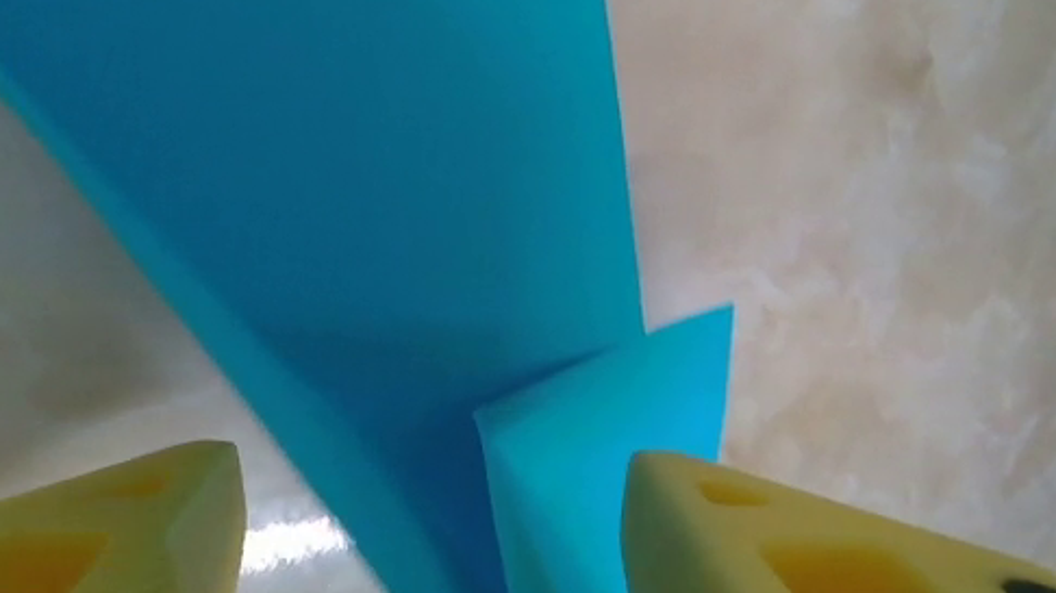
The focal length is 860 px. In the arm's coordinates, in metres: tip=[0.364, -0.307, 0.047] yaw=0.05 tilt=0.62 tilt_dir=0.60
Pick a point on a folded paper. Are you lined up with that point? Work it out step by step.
Folded paper: at (313, 16)
Spot straight below the gripper: (334, 400)
Error right in the image ≈ -0.002 m
Error up in the image ≈ 0.052 m
Image right, in the arm's axes = (cos(yaw), sin(yaw)) = (cos(0.05), sin(0.05)) = (0.999, 0.050)
Image up, in the arm's axes = (-sin(yaw), cos(yaw)) = (-0.050, 0.999)
Move = error right * image right + error up * image up = -0.002 * (0.999, 0.050) + 0.052 * (-0.050, 0.999) = (-0.005, 0.052) m
Target = tip + move = (0.364, -0.307) + (-0.005, 0.052) = (0.359, -0.255) m
Length of the move = sqrt((-0.005)^2 + 0.052^2) = 0.052 m
Lined up (within 0.02 m)? 0.052 >= 0.02, so no
